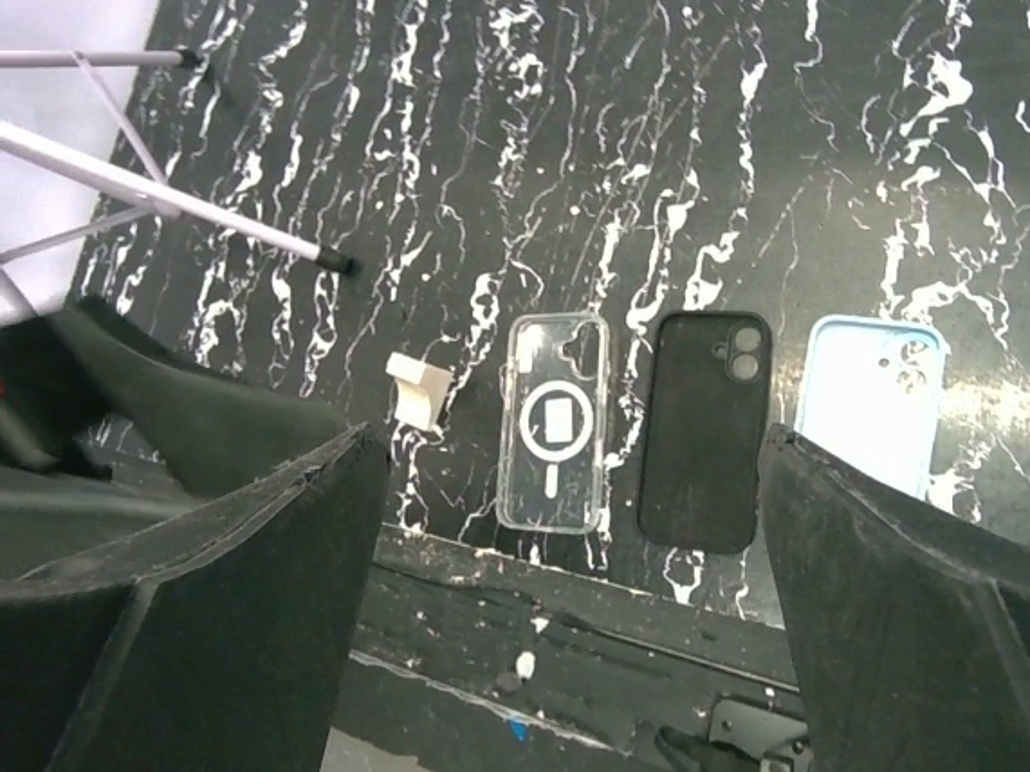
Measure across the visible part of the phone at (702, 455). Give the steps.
Physical size ≈ 15.1 cm
Opposite edges: (693, 548), (717, 313)
Size in pixels = √((717 − 693)² + (548 − 313)²) = 236 px
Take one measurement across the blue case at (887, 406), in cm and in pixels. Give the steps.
Physical size ≈ 7.6 cm
Opposite edges: (802, 393), (937, 414)
Size in pixels = √((937 − 802)² + (414 − 393)²) = 137 px
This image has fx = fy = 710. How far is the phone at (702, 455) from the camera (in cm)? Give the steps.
Depth = focal length × physical size ÷ size in pixels = 710 × 15.1 ÷ 236 = 45.4 cm
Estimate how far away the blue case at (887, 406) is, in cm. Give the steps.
Depth = focal length × physical size ÷ size in pixels = 710 × 7.6 ÷ 137 = 39.4 cm
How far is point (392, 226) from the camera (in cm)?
60.0
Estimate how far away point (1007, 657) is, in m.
0.062
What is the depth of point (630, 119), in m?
0.529
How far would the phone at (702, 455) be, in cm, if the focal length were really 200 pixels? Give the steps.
Depth = focal length × physical size ÷ size in pixels = 200 × 15.1 ÷ 236 = 12.8 cm
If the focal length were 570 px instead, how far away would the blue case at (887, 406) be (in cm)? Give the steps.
Depth = focal length × physical size ÷ size in pixels = 570 × 7.6 ÷ 137 = 31.6 cm
